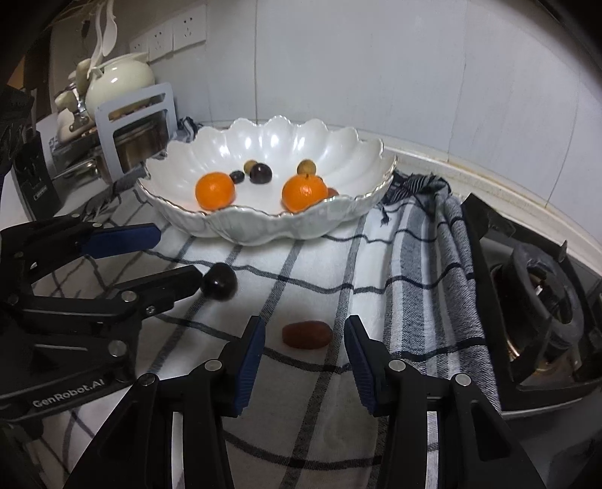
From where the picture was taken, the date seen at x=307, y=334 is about 14.2 cm away.
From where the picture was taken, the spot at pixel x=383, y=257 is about 20.8 cm away.
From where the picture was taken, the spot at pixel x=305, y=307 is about 16.8 cm away.
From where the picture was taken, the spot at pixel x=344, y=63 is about 25.6 cm away.
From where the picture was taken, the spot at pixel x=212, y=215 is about 13.7 cm away.
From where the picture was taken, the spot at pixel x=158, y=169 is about 21.8 cm away.
